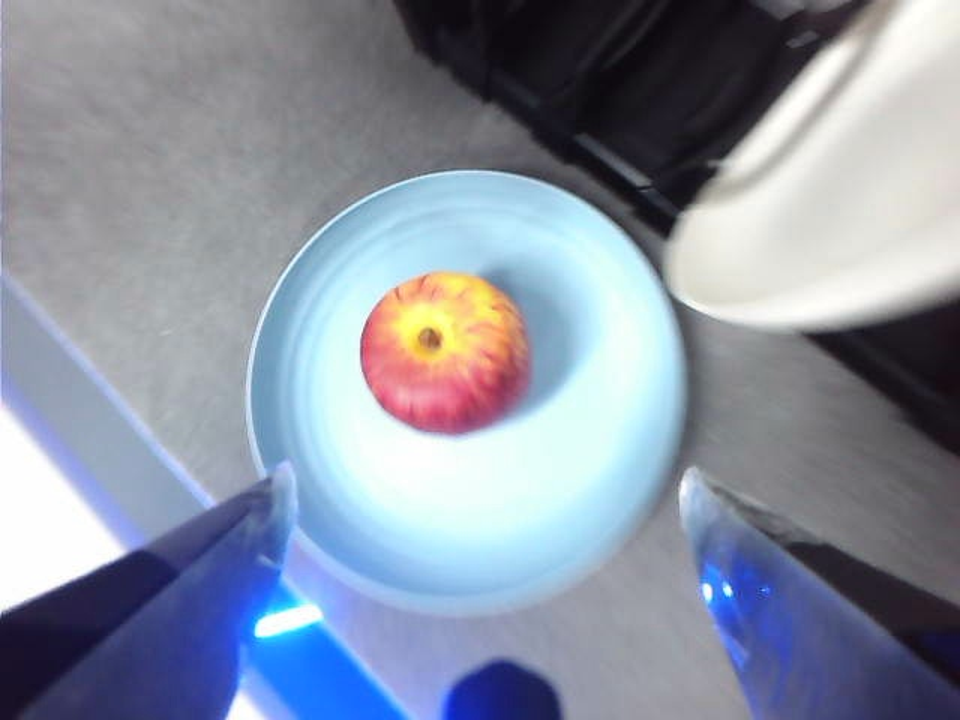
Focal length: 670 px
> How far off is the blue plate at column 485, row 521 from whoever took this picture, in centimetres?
It's about 31.1 centimetres away.
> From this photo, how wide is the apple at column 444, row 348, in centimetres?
I'd estimate 6.7 centimetres.
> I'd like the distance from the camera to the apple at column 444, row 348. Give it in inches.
That's 10.1 inches.
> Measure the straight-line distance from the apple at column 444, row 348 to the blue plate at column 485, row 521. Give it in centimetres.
Straight line: 9.7 centimetres.
